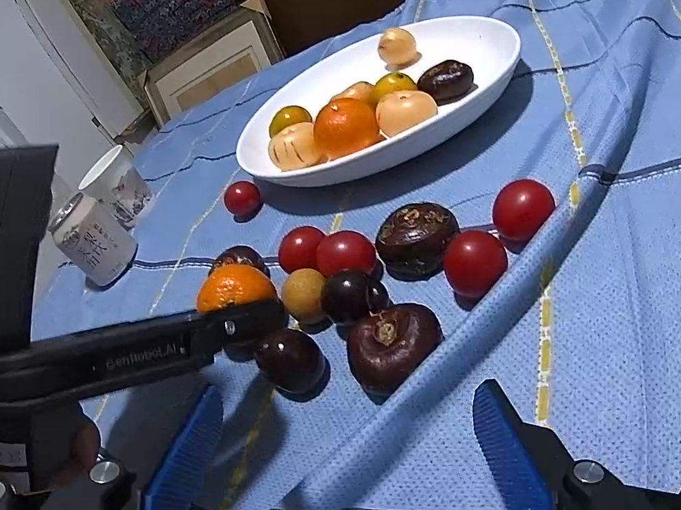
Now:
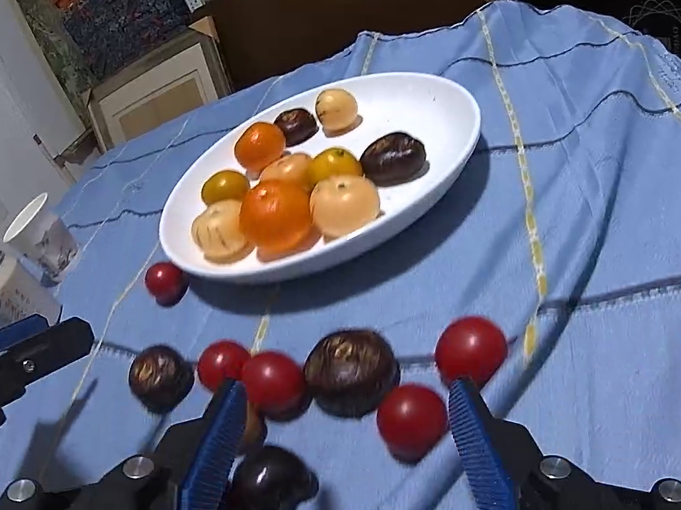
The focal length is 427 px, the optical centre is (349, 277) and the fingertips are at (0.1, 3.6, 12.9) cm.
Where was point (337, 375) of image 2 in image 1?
[406, 234]
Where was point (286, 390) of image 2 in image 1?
[360, 259]
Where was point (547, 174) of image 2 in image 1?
[582, 84]
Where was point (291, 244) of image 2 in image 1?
[360, 150]
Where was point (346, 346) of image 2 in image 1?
[413, 213]
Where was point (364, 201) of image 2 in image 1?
[423, 106]
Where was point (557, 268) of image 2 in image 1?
[593, 145]
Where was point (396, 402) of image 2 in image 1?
[460, 244]
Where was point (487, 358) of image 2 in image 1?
[538, 210]
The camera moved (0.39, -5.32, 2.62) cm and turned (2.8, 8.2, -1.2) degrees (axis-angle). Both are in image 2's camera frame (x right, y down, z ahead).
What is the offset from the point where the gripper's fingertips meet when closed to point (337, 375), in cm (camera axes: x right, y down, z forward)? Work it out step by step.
Match in image 1: (406, 234)
Lens distortion: small
With the camera's turn undone = (406, 234) rotated by (-2.8, -8.2, 1.2) degrees = (345, 256)
Parallax in y = 256 − 375 = -119 px
Pixels from centre = 256 − 277 = -21 px
Depth = (focal length × move down − pixels from centre × move ahead) ÷ parallax = (427 × (-5.32) − (-21) × 2.62) ÷ (-119) = (-2271.64 − (-55.02)) ÷ (-119) = -2216.62 ÷ (-119) = 18.6 cm
Right of the camera = (x − centre x) × depth ÷ focal length = (337 − 349) × 18.6 ÷ 427 = -0.5 cm
Down from the camera = (y − centre y) × depth ÷ focal length = (375 − 277) × 18.6 ÷ 427 = 4.3 cm
From the fingertips = (right, down, depth) − fingertips = (-0.5, 4.3, 18.6) − (0.1, 3.6, 12.9) = (-0.6, 0.7, 5.7) cm
Is that point where the fingertips would close? no
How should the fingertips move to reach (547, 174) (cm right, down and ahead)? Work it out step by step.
Match in image 1: (582, 84)
Lens distortion: too large to triangulate
Depth ≈ 24.5 cm
Right of the camera ≈ 12.6 cm
Down from the camera ≈ -6.6 cm
From the fingertips = (right, down, depth) − fingertips = (12.6, -6.6, 24.5) − (0.1, 3.6, 12.9) = (12.5, -10.2, 11.6) cm
Is that point where the fingertips would close? no
